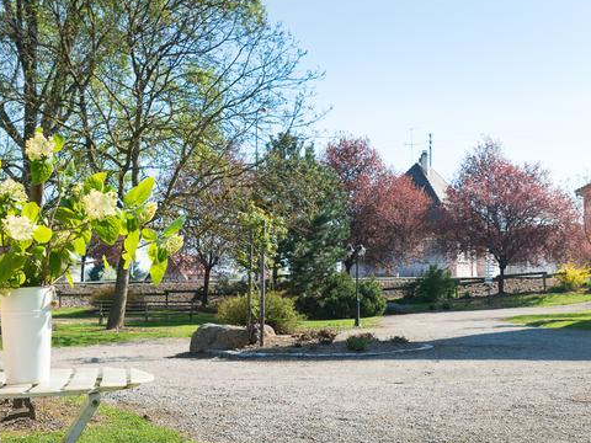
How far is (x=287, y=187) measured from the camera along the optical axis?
21849 mm

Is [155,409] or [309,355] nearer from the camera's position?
[155,409]

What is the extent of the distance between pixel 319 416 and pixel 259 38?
1448 cm

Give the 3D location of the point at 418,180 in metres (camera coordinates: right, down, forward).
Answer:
(8.44, -2.82, 58.11)

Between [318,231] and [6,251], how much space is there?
82.8 ft

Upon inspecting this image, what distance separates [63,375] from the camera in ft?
11.4

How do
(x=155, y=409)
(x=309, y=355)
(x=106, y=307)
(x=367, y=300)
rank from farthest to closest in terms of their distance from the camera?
(x=106, y=307)
(x=367, y=300)
(x=309, y=355)
(x=155, y=409)

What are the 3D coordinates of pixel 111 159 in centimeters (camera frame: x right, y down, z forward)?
(-430, -146, 2090)

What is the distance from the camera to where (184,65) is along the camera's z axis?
22092 millimetres

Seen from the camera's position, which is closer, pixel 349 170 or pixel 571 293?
pixel 571 293

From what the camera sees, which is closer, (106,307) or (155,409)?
(155,409)

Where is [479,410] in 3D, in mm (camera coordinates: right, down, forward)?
(1841, 1894, 8359)

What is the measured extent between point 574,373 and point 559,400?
243cm

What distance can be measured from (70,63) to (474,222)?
1051 inches

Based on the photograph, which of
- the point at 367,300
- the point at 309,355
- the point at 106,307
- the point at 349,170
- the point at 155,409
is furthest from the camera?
the point at 349,170

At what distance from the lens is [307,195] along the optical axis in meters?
22.1

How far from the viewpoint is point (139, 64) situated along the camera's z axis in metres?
21.7

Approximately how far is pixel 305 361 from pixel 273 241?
4.52 metres

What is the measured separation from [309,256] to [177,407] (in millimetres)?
19505

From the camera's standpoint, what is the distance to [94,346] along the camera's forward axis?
18619mm

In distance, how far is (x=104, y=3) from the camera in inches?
835

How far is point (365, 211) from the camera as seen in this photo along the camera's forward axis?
44179 mm

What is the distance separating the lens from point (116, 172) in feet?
69.0
